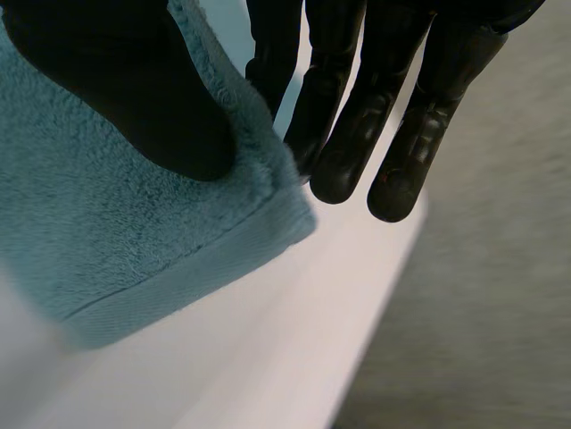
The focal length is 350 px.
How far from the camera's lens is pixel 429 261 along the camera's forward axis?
0.728m

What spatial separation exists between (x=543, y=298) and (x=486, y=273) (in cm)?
9.9

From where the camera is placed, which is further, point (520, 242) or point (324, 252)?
point (520, 242)

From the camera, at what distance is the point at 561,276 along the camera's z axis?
1.988 feet

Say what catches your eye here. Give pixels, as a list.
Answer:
- hem (179, 285)
- towel (106, 232)

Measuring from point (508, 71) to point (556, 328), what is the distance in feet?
1.550

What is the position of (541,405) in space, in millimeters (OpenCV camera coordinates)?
(530, 396, 714)

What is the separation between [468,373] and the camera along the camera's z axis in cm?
77.8

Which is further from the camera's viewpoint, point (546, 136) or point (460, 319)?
point (460, 319)

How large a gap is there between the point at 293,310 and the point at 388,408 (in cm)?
85.8

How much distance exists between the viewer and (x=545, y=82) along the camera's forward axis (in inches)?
20.11

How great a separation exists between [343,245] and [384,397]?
77.2cm

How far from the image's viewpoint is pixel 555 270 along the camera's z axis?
0.608m

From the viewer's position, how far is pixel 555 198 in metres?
0.566

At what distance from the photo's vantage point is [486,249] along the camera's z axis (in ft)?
2.160

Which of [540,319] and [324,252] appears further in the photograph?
[540,319]

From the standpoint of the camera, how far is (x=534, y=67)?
0.510 m

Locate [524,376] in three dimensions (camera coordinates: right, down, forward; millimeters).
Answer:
(493, 336, 710)
